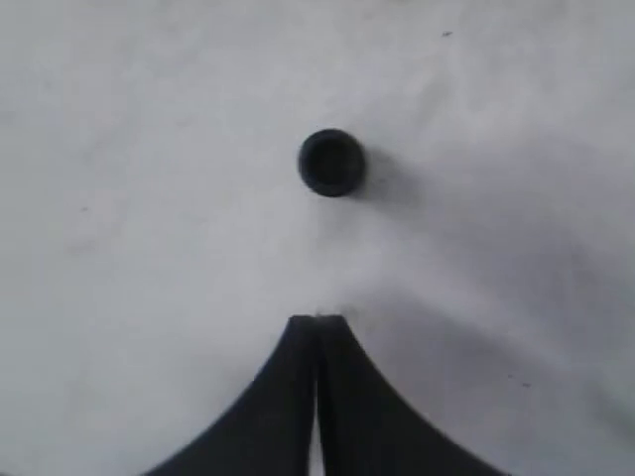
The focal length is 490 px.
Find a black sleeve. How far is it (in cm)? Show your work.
Position in the image: (331, 162)
Edges: (298, 163), (366, 163)
Size in pixels = 366 - 298 = 68 px
Physical size ≈ 1.8 cm
Distance = focal length × physical size / size in pixels = 490 × 1.8 / 68 = 13.0 cm
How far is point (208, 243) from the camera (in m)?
0.161
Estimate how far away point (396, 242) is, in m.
0.155
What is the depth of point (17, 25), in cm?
16.2
